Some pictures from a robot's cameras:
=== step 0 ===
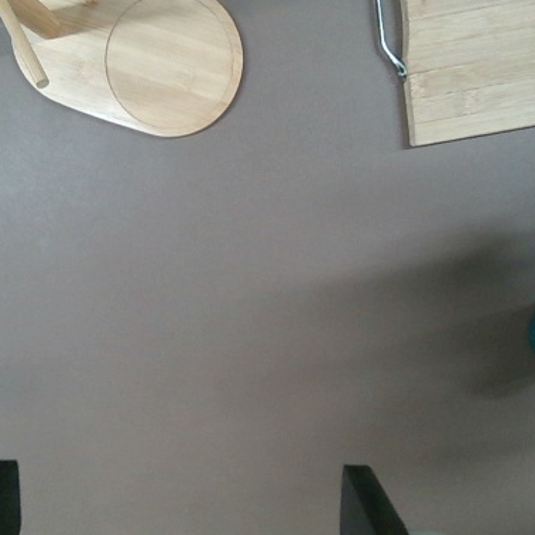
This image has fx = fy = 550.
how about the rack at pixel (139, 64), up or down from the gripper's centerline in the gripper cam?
up
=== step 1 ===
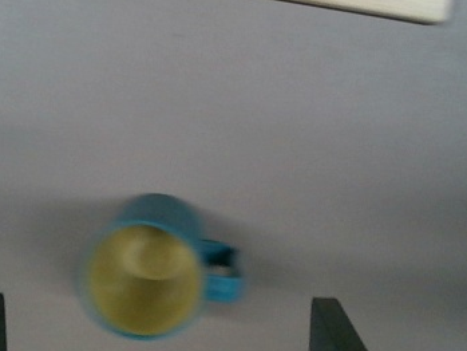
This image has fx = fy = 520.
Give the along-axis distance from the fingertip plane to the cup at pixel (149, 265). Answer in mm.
259
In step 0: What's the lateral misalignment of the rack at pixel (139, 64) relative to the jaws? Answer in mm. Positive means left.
62
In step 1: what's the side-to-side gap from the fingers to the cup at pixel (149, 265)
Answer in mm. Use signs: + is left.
25
